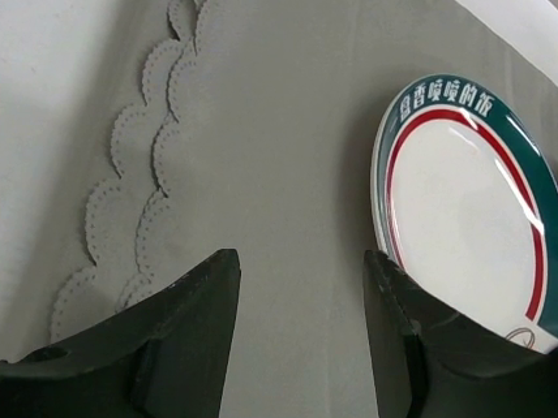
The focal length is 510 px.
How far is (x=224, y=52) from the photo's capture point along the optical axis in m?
0.244

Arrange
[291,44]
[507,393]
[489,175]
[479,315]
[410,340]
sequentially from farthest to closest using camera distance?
[489,175], [479,315], [291,44], [410,340], [507,393]

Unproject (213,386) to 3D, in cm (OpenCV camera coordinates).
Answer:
(-1.5, 4.1, 11.9)

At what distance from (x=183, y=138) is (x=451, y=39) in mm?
234

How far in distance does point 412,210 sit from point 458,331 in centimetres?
21.8

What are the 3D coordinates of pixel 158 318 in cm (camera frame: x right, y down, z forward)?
(-2.2, 2.0, 9.5)

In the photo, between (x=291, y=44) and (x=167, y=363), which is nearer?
(x=167, y=363)

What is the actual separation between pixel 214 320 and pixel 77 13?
0.167 m

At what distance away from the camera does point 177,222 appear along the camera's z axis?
8.29 inches

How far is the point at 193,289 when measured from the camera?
111mm

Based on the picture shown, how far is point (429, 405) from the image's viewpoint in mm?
65

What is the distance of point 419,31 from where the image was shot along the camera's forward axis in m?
0.339

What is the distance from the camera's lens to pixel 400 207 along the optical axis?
0.290m

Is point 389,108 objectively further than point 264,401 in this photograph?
Yes

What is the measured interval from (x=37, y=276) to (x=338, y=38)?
202 millimetres

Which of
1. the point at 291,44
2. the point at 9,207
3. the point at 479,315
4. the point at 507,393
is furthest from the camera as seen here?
the point at 479,315

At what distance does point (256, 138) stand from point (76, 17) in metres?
0.092

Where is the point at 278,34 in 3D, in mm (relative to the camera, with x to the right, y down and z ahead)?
(0, -92, 269)

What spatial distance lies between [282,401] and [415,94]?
0.625ft

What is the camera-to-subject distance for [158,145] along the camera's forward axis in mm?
210

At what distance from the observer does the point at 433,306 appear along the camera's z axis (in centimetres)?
9.7

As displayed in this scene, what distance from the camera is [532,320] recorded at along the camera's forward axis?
12.87 inches

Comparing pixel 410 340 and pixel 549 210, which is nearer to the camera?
pixel 410 340
